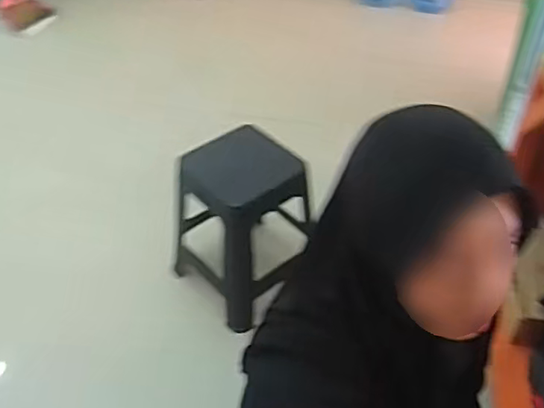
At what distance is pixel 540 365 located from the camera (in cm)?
143.0

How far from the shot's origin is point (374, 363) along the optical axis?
0.687 m

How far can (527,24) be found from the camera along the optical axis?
2.148 meters

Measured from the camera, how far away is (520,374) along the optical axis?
143.5cm

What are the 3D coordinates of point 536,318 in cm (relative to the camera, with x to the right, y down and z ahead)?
(65.4, 28.2, 144.1)

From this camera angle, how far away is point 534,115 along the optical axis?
1.391m

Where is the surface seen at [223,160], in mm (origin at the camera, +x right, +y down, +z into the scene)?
(-133, -122, 1682)

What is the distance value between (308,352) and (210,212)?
106.2 centimetres

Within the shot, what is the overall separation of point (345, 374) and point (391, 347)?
0.062m

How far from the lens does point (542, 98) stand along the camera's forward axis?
4.415 feet

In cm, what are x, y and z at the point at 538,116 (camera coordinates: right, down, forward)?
(62.9, -20.5, 136.3)

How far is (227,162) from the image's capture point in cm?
168.3

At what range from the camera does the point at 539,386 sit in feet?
4.669

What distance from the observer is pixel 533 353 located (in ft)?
4.734

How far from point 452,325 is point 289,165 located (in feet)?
3.759
